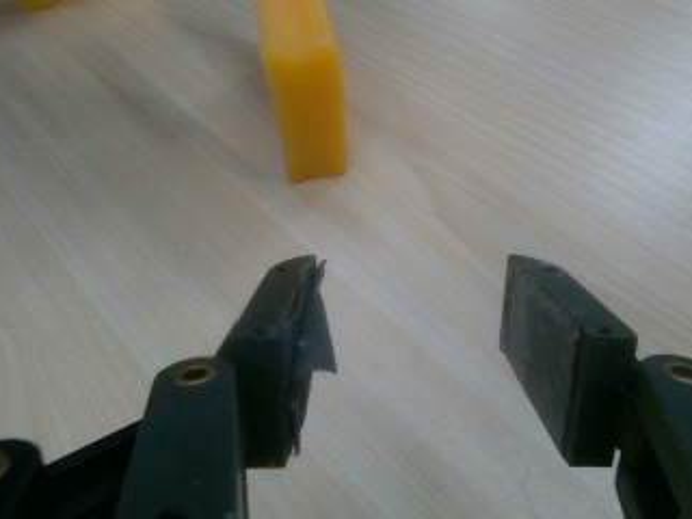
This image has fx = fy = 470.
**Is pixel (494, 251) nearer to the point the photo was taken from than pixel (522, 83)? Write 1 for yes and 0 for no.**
1

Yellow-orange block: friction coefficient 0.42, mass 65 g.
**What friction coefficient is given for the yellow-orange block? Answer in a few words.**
0.42

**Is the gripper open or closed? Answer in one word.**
Open

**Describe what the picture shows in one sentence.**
Two dark gripper fingers are spread apart over a pale wood-grain surface, with a yellow-orange block ahead of them and part of another yellow object at the top left corner.

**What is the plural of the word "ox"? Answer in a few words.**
Oxen

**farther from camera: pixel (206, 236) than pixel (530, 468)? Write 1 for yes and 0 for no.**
1

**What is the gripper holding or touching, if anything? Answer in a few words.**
Nothing

